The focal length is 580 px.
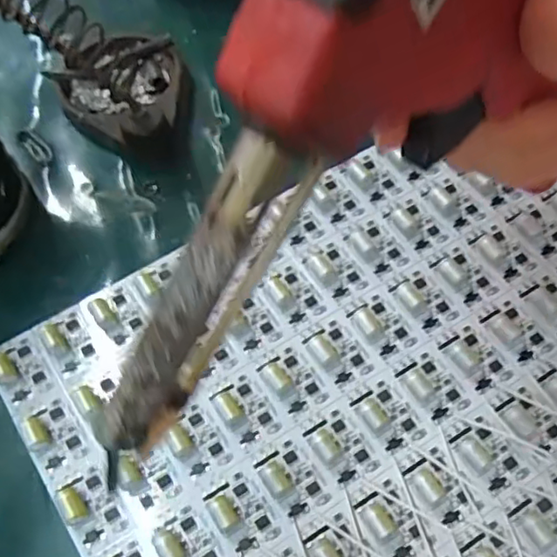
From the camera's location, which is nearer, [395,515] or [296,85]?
[296,85]

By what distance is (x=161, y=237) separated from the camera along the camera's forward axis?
0.288 metres

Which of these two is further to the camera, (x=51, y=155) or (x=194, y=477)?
(x=51, y=155)

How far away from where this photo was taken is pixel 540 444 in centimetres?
20.4

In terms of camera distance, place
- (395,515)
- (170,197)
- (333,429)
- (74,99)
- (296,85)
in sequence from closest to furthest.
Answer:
1. (296,85)
2. (395,515)
3. (333,429)
4. (170,197)
5. (74,99)

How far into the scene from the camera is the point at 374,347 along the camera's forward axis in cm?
23.8

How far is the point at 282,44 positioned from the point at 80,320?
17.6 centimetres

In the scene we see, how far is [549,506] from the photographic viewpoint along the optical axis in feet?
0.622

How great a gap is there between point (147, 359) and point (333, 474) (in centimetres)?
9.9

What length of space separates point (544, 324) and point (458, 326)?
36 millimetres

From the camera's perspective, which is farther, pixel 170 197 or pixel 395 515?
pixel 170 197

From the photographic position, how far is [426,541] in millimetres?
188

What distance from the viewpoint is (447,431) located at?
0.212m

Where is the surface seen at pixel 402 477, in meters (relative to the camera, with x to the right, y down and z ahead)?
(0.047, 0.075, 0.203)

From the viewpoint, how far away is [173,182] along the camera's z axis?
30.9 cm

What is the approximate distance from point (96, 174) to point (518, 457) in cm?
24.4

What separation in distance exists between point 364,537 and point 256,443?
5.6 cm

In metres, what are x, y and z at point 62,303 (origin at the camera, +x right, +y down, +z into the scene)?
(-0.104, 0.016, 0.300)

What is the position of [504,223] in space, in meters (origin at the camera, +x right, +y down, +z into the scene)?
(0.105, -0.024, 0.267)

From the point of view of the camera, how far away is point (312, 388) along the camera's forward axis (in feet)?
0.753

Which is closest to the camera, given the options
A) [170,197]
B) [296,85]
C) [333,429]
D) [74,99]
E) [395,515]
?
[296,85]

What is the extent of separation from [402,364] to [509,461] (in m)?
0.058

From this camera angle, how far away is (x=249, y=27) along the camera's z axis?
0.418 ft
